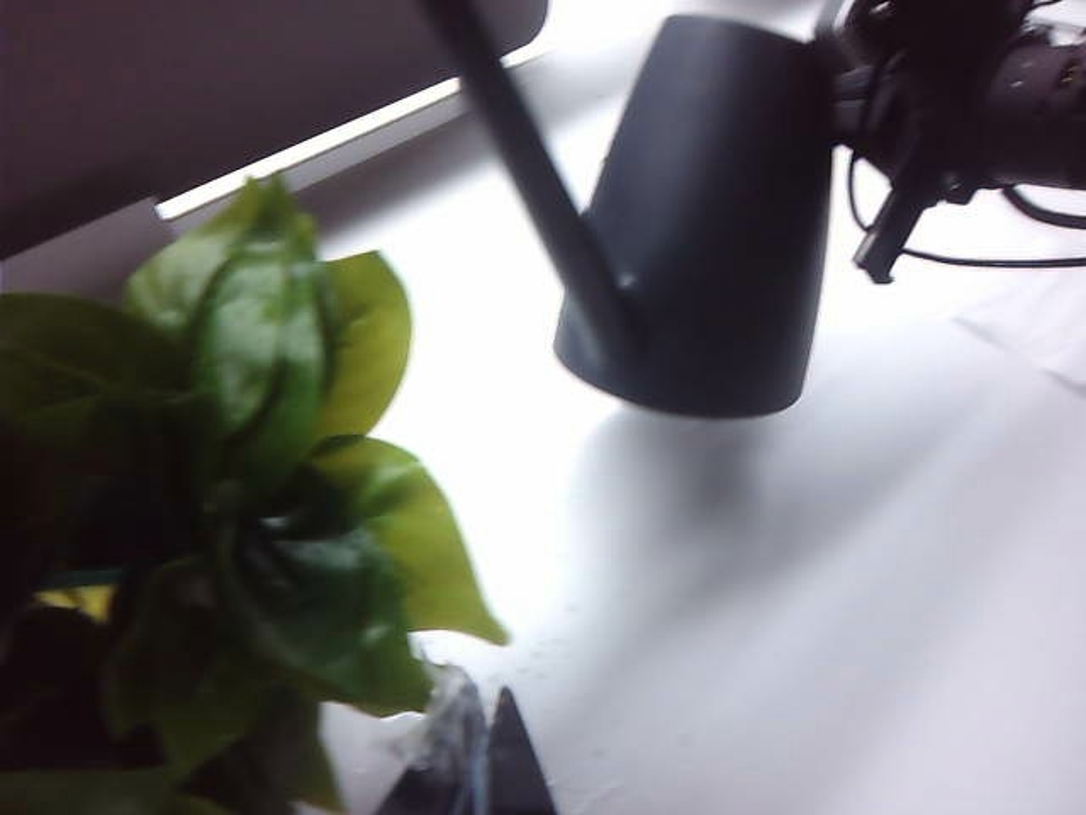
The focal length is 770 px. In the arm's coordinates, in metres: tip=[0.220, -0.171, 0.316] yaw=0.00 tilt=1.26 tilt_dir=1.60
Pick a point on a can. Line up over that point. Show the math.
Can: pixel (713, 223)
Spot straight below the gripper: below the picture
Error right in the picture ≈ 0.069 m
Error up in the picture ≈ 0.273 m
Picture right, in the arm's axes = (cos(yaw), sin(yaw)) = (cos(0.00), sin(0.00)) = (1.000, 0.000)
Picture up, in the arm's axes = (-sin(yaw), cos(yaw)) = (0.000, 1.000)
Move = error right × picture right + error up × picture up = 0.069 × (1.000, 0.000) + 0.273 × (0.000, 1.000) = (0.069, 0.273) m
Target = tip + move = (0.220, -0.171) + (0.069, 0.273) = (0.289, 0.102) m
Length of the move = √(0.069² + 0.273²) = 0.282 m
Lined up already (within 0.02 m)? 0.282 ≥ 0.02, so no
